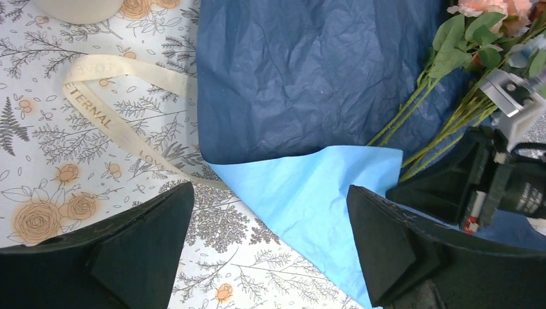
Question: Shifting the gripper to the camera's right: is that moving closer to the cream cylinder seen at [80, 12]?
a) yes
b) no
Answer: b) no

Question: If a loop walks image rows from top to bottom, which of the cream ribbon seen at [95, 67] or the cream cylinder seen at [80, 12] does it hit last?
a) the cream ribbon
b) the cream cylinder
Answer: a) the cream ribbon

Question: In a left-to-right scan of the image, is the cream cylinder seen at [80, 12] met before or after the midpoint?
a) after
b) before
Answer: b) before

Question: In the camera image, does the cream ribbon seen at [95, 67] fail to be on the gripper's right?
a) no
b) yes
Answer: b) yes

